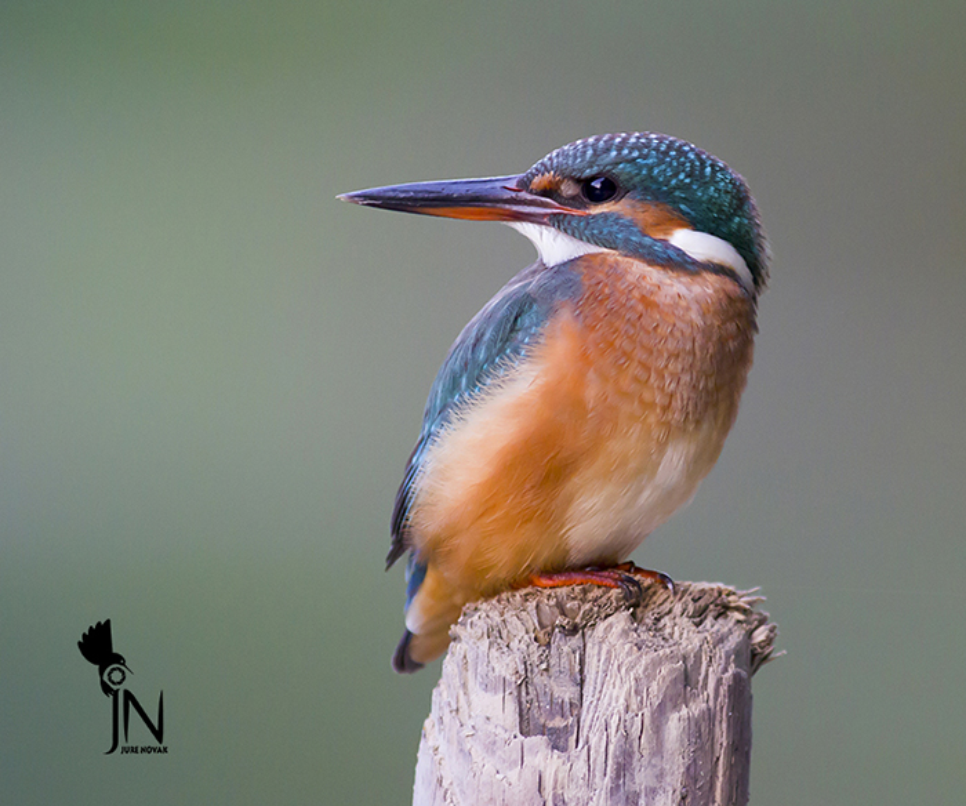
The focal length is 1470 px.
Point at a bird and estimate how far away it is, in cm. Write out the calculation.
Position in the image: (578, 371)
Endpoints: (413, 670), (686, 144)
Size in pixels = √((686 - 413)² + (670 - 144)²) = 593 px
Real size ≈ 9.8 cm
Depth = focal length × real size / size in pixels = 1470 × 9.8 / 593 = 24.3 cm
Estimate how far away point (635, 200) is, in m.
0.240
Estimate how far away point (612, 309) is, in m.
0.238
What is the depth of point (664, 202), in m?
0.239
